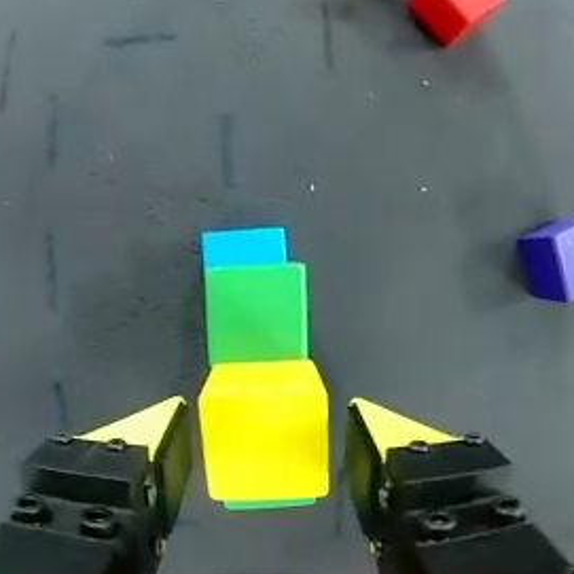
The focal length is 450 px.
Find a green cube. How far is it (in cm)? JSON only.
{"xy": [257, 301], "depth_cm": 12.9}
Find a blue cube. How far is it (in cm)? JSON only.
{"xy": [261, 246], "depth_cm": 15.8}
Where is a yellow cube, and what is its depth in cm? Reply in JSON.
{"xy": [261, 407], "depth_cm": 9.9}
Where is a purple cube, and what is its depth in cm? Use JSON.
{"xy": [564, 253], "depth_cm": 15.7}
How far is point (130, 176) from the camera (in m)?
0.190
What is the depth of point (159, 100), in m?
0.191
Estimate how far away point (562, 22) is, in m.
0.192
